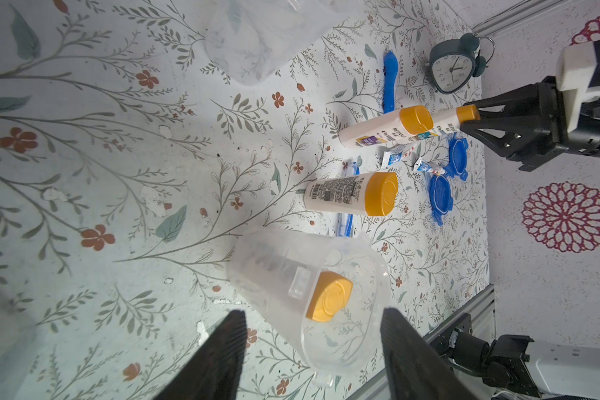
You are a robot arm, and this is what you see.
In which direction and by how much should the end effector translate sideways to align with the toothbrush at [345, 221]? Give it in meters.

Just about 0.03m right.

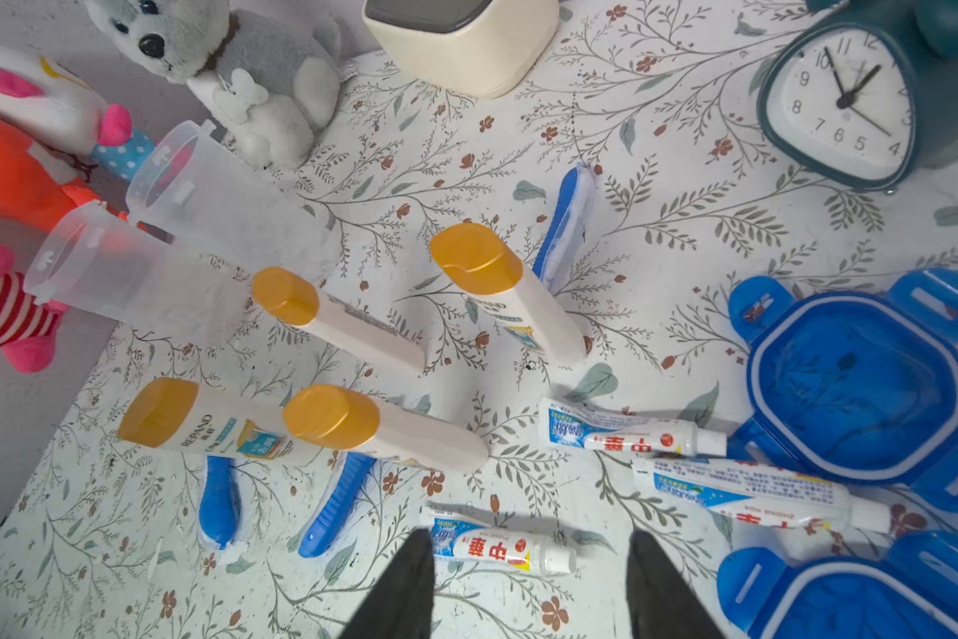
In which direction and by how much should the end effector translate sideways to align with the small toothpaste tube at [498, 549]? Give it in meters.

Just about 0.02m left.

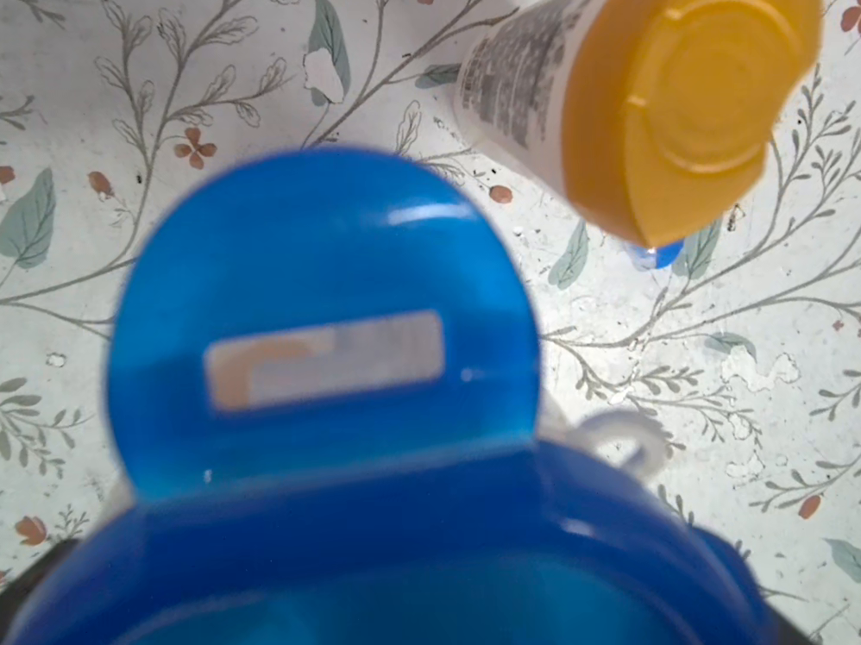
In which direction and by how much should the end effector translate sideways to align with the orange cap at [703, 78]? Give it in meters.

Just about 0.04m right.

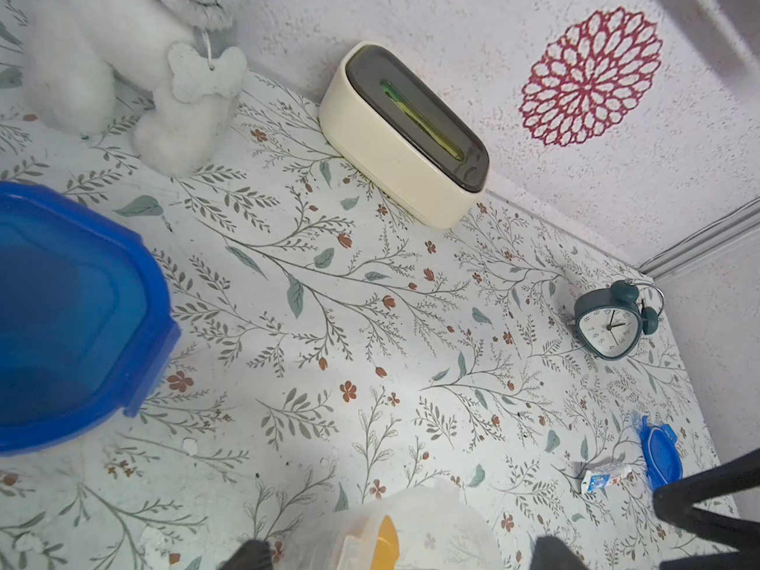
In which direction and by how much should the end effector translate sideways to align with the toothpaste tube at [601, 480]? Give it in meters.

Just about 0.22m right.

